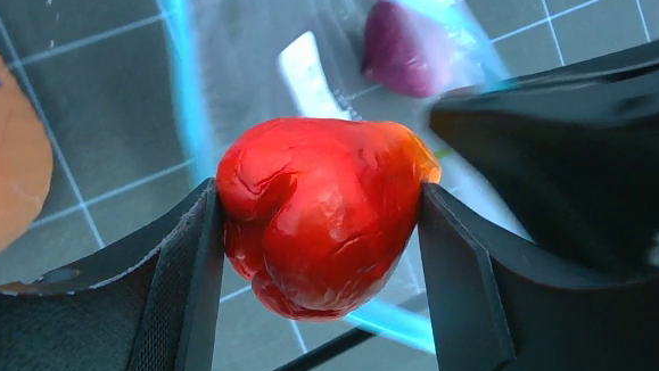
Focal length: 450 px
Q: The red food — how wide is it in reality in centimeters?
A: 5.5
